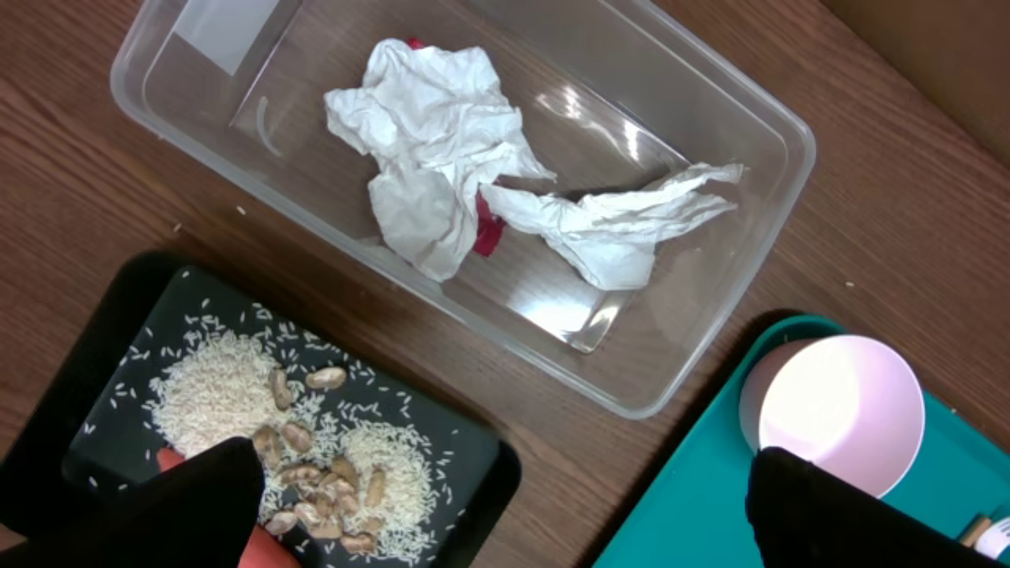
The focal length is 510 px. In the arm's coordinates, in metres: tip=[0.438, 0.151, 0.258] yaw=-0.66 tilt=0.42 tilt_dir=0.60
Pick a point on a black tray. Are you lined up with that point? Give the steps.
Black tray: pixel (111, 452)
Where the gripper would land: (456, 318)
Offset right in the picture ≈ -0.224 m
Offset up in the picture ≈ -0.089 m
Picture right, in the arm's axes = (cos(yaw), sin(yaw)) = (cos(-0.66), sin(-0.66)) = (0.790, -0.613)
Picture up, in the arm's axes = (-sin(yaw), cos(yaw)) = (0.613, 0.790)
Move = offset right × picture right + offset up × picture up = -0.224 × (0.790, -0.613) + (-0.089) × (0.613, 0.790) = (-0.232, 0.067) m
Target = tip + move = (0.438, 0.151) + (-0.232, 0.067) = (0.206, 0.218) m
Distance to move = √((-0.232)² + 0.067²) = 0.241 m
Lined up (within 0.02 m)? 0.241 ≥ 0.02, so no
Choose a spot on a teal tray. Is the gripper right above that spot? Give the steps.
Teal tray: pixel (685, 529)
Where the gripper would land: (456, 318)
Offset right in the picture ≈ 0.173 m
Offset up in the picture ≈ -0.166 m
Picture right, in the arm's axes = (cos(yaw), sin(yaw)) = (cos(-0.66), sin(-0.66)) = (0.790, -0.613)
Picture up, in the arm's axes = (-sin(yaw), cos(yaw)) = (0.613, 0.790)
Move = offset right × picture right + offset up × picture up = 0.173 × (0.790, -0.613) + (-0.166) × (0.613, 0.790) = (0.035, -0.237) m
Target = tip + move = (0.438, 0.151) + (0.035, -0.237) = (0.473, -0.086) m
Distance to move = √(0.035² + (-0.237)²) = 0.240 m
Lined up (within 0.02 m)? 0.240 ≥ 0.02, so no
